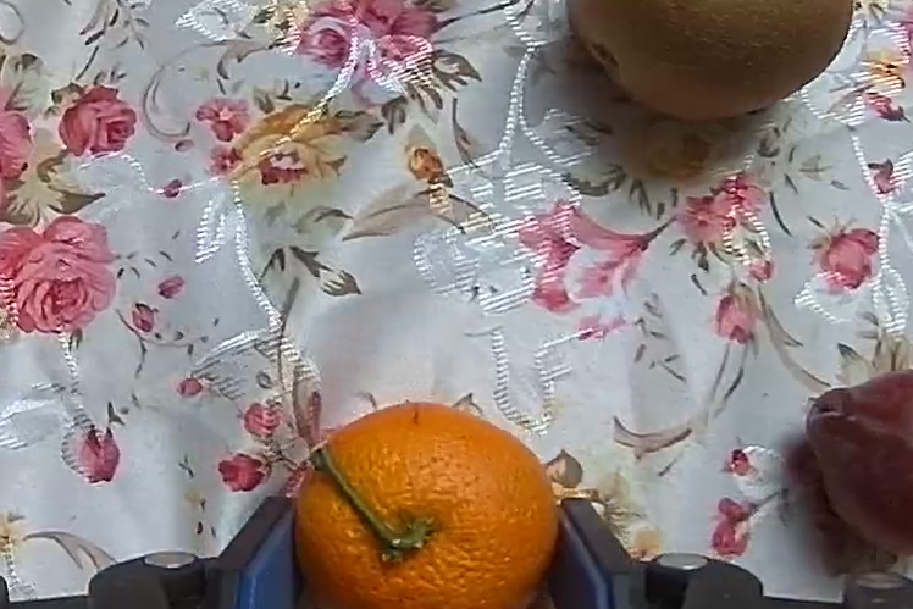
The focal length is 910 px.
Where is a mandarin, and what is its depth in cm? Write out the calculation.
Location: (425, 516)
Endpoints: (305, 482), (543, 575)
Size in the image = sqrt((543 - 305)**2 + (575 - 482)**2) = 256 px
Actual size ~ 3.8 cm
Distance from the camera = focal length * actual size / size in the image = 910 * 3.8 / 256 = 13.5 cm
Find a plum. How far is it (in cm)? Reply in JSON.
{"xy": [900, 446], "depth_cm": 15.1}
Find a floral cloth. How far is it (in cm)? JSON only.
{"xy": [18, 71], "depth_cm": 17.4}
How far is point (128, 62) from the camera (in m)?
0.183
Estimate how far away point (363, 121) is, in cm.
18.2
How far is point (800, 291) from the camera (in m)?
0.183
